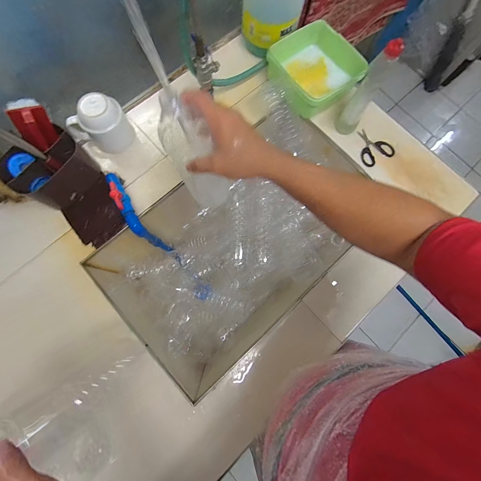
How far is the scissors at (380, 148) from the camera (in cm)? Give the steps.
Opposite edges: (360, 152), (395, 152)
Physical span parallel to the image plane ~ 9.0 cm
Apparent span = 395 - 360 = 35 px
Focal length ~ 260 px
Distance from the camera = focal length * physical span / apparent span = 260 * 9.0 / 35 = 66.9 cm
